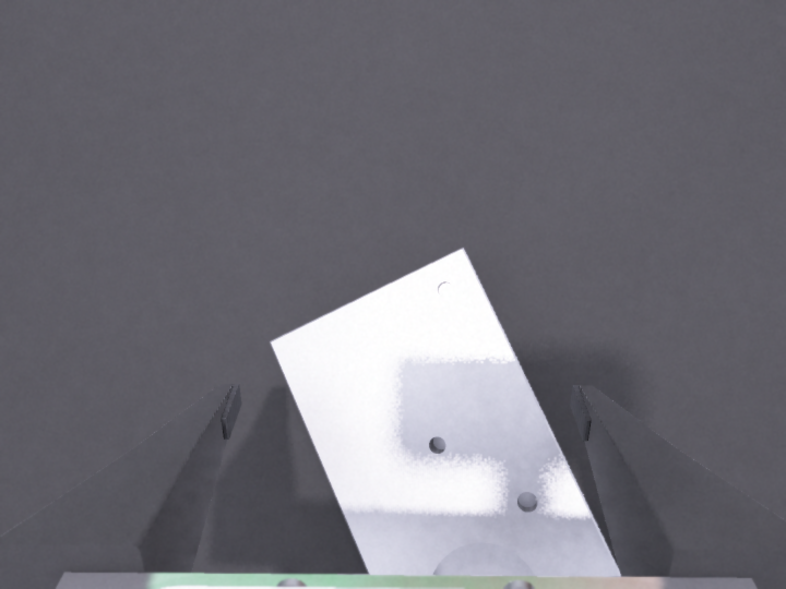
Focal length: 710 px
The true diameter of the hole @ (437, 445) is 5 millimetres.
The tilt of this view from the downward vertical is 12 deg.
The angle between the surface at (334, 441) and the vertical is 90 deg.
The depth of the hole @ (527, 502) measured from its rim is 6 millimetres.
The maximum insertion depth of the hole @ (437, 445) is 9 millimetres.
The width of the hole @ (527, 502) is 5 millimetres.
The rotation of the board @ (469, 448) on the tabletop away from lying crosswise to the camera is 65 deg.
